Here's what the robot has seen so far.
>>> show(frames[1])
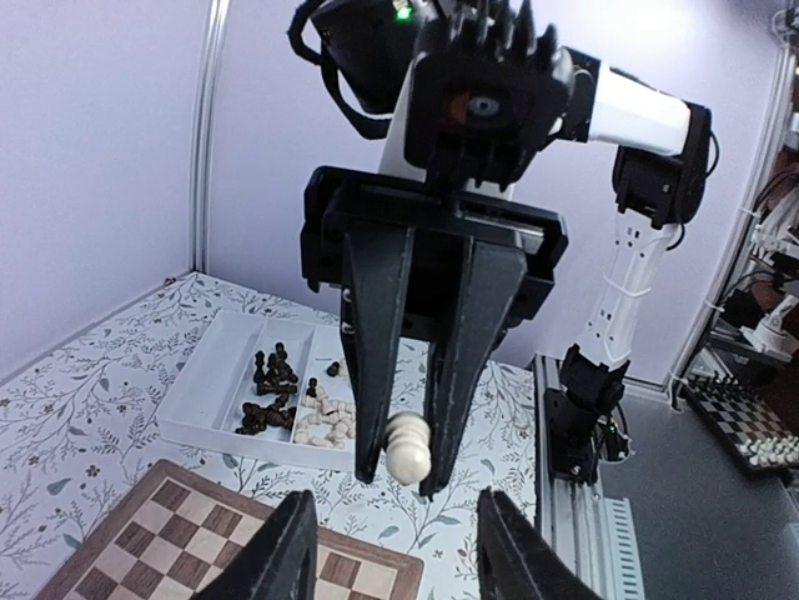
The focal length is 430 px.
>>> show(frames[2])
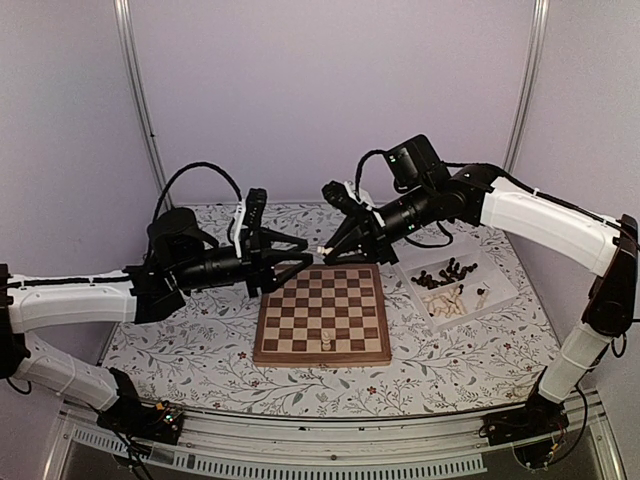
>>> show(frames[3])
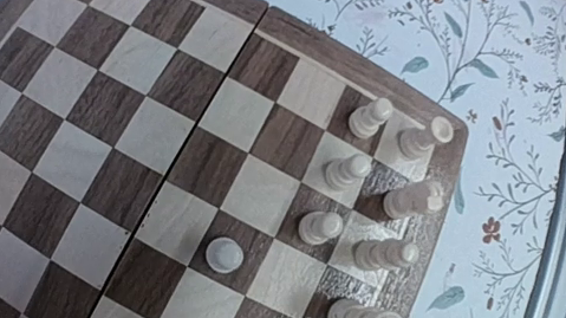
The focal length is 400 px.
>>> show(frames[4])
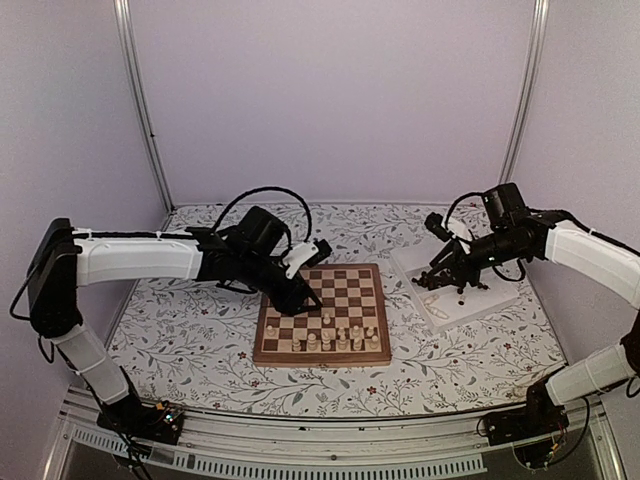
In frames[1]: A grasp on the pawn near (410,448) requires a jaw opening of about 1.2 cm.
